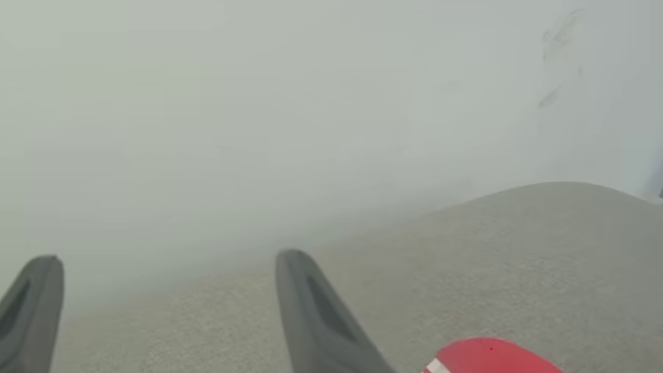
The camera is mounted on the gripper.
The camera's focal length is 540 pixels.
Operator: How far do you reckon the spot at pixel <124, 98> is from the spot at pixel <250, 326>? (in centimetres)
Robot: 24.0 cm
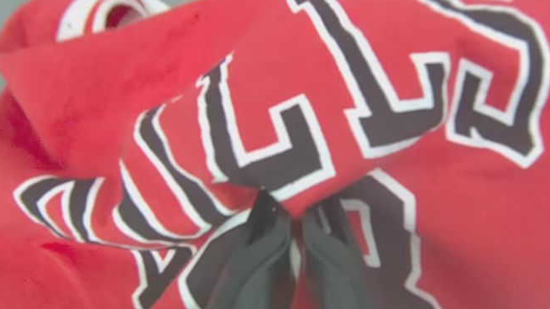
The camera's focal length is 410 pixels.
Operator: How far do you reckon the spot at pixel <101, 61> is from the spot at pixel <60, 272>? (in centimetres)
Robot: 6.9 cm
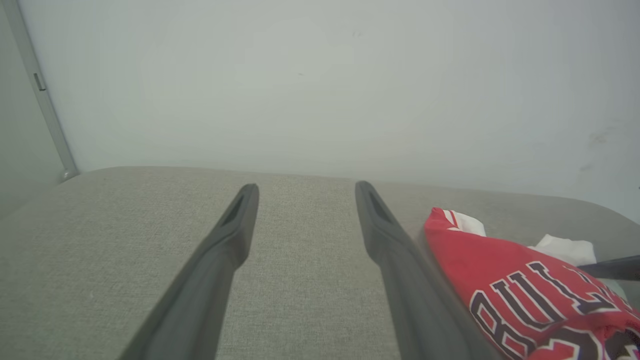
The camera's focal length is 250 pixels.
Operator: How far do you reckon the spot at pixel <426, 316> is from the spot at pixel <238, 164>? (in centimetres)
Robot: 60.2 cm
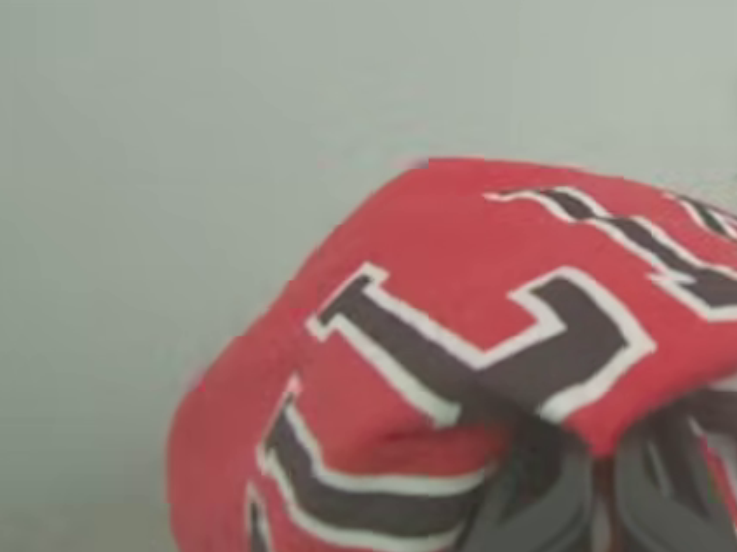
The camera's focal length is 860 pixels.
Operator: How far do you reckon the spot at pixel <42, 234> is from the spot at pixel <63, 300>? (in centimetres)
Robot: 3.7 cm
